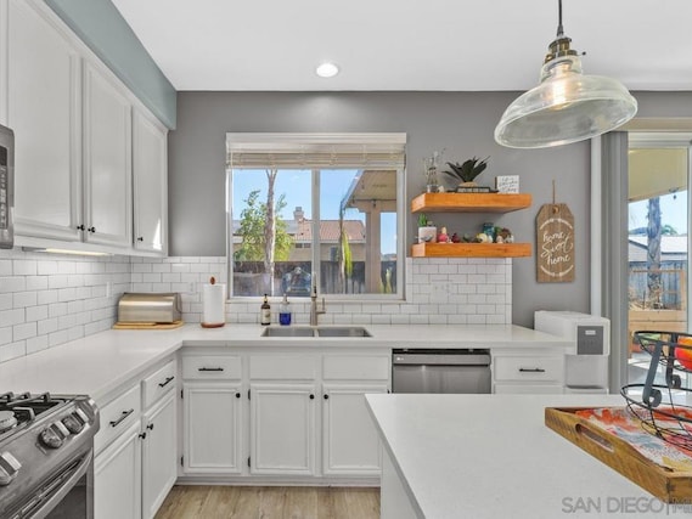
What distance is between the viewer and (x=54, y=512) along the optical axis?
3.61ft

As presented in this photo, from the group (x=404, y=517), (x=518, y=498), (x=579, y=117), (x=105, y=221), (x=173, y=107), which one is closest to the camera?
(x=518, y=498)

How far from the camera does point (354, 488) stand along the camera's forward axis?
261 cm

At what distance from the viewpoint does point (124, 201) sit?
2365 millimetres

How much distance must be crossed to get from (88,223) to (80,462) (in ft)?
3.72

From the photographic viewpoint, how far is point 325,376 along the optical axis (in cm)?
253

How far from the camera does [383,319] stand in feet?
10.5

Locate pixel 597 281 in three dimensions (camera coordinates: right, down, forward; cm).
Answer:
(187, 16, 325)

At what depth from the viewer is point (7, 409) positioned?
1146 mm

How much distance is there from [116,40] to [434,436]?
7.66 ft

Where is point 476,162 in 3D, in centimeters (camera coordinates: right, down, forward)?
(94, -70, 313)

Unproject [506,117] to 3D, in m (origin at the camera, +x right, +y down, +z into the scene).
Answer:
(0.48, -0.43, 1.30)

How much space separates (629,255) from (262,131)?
9.75ft

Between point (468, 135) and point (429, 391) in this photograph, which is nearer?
point (429, 391)

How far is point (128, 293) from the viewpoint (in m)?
2.93

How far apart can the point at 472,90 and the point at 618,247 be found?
1591mm

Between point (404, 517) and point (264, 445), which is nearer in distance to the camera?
point (404, 517)

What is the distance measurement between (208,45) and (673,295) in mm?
3797

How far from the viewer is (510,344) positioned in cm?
257

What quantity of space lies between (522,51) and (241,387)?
266 cm

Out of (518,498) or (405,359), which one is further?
(405,359)

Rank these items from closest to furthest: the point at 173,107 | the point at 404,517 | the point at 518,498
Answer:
the point at 518,498
the point at 404,517
the point at 173,107

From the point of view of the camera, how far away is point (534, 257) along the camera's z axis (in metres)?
3.30
